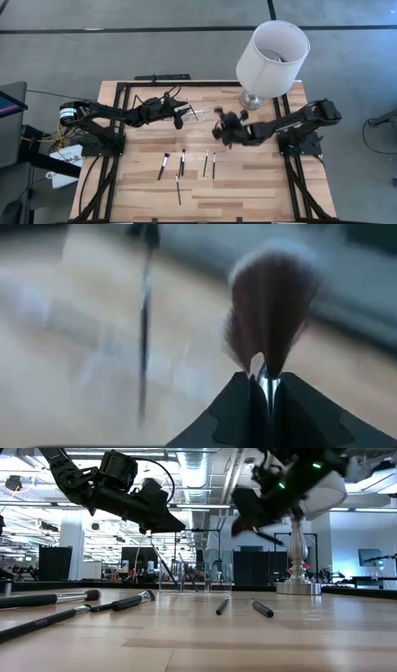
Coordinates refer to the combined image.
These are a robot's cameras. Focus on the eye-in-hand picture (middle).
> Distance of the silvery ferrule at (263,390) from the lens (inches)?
Estimated at 3.6 inches.
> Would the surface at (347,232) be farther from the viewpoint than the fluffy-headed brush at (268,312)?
yes
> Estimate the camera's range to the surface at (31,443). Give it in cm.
Maybe 26.5 centimetres.
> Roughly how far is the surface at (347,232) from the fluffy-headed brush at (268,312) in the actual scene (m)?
Straight line: 2.820 metres.
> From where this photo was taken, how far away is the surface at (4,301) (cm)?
Looks like 40.3 centimetres.
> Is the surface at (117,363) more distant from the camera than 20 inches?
no
